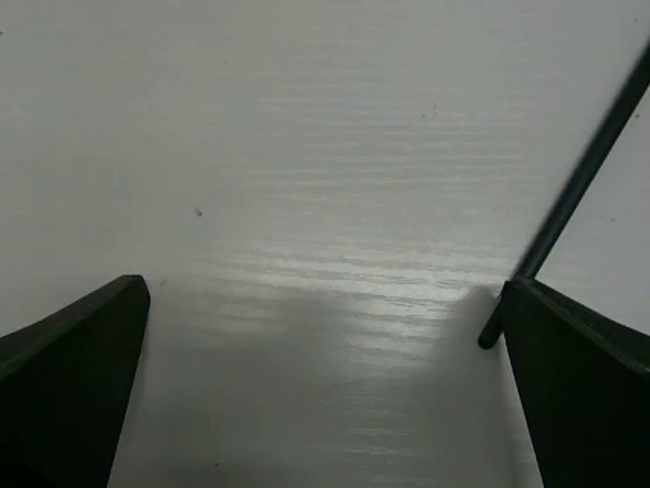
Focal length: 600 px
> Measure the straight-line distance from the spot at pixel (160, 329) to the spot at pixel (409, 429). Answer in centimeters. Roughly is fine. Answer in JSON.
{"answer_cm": 7}
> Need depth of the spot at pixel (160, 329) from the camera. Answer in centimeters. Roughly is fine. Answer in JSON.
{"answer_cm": 15}
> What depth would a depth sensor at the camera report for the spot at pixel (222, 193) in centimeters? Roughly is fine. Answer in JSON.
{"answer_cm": 16}
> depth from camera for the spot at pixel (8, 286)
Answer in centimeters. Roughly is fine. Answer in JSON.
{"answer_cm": 15}
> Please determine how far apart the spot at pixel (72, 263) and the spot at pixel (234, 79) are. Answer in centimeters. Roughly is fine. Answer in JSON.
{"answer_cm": 7}
